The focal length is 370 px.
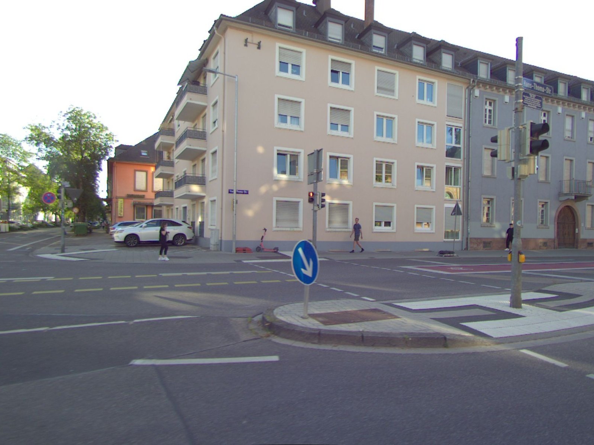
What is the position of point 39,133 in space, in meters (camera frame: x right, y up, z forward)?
(-26.68, 8.85, 37.88)

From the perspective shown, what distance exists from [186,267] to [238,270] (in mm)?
2186

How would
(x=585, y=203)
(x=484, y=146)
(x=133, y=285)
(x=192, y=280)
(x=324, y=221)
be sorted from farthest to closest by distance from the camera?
(x=585, y=203)
(x=484, y=146)
(x=324, y=221)
(x=192, y=280)
(x=133, y=285)

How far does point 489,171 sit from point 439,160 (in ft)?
15.8

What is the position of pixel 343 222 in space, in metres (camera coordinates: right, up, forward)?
(2.74, 0.00, 21.50)

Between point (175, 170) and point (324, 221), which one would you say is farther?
point (175, 170)

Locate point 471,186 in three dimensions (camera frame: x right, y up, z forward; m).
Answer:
(12.17, 2.44, 25.53)

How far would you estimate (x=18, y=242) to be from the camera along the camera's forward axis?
2458 cm

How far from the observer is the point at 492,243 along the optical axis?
2633 centimetres

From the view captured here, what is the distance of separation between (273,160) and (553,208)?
23651 millimetres

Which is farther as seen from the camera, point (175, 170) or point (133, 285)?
point (175, 170)

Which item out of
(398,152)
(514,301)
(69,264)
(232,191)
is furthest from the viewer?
(398,152)

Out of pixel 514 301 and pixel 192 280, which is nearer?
pixel 514 301

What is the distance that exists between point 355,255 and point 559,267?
8.06 meters

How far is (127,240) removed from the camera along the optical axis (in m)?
21.6

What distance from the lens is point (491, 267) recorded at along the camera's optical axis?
532 inches

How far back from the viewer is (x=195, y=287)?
26.5ft

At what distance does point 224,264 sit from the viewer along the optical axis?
44.8 ft

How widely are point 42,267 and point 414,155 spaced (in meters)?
20.4

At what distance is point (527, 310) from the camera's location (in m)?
6.14

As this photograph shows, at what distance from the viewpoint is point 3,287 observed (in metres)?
7.91

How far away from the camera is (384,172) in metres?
24.7

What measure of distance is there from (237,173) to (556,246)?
2548 cm
